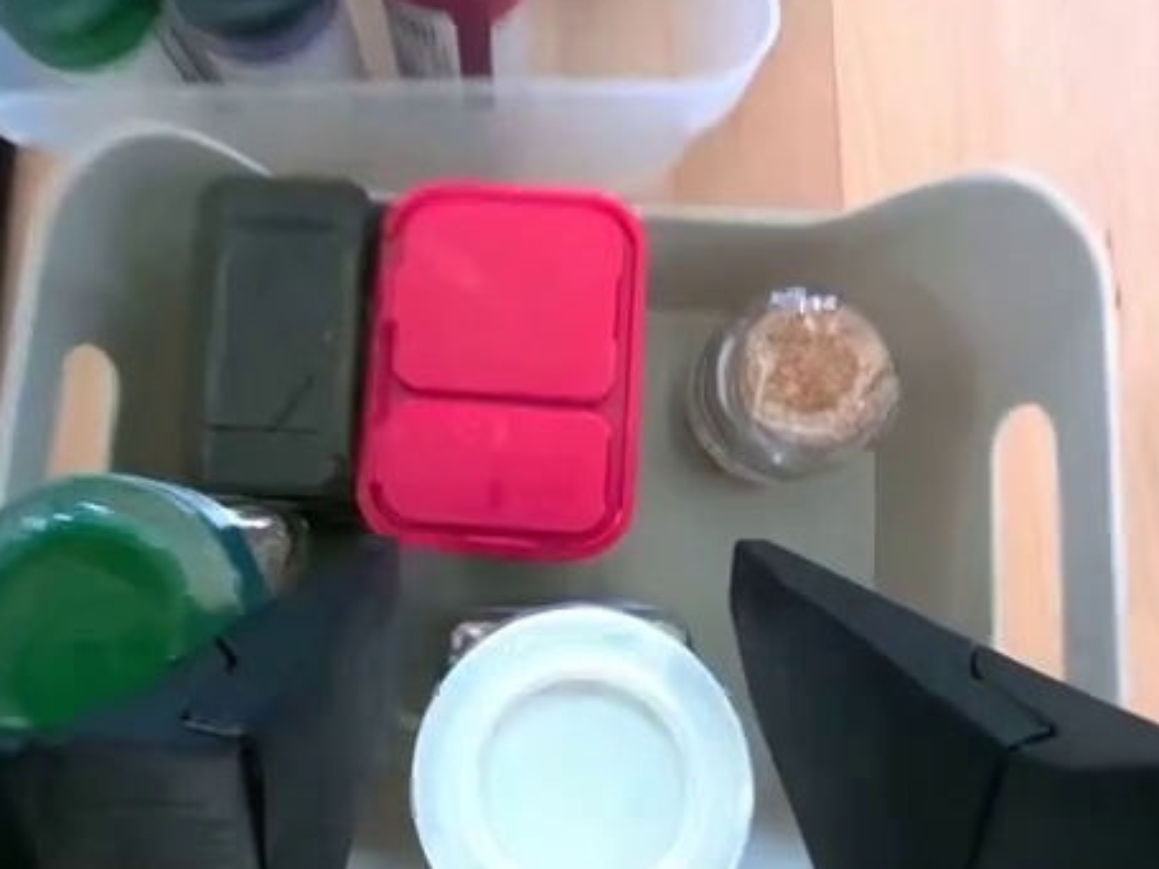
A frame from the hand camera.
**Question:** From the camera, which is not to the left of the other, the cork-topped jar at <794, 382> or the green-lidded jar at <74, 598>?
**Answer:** the cork-topped jar

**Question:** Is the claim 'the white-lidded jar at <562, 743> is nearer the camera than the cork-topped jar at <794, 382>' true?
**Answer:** yes

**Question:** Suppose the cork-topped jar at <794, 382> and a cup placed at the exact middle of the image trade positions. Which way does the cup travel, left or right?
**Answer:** right

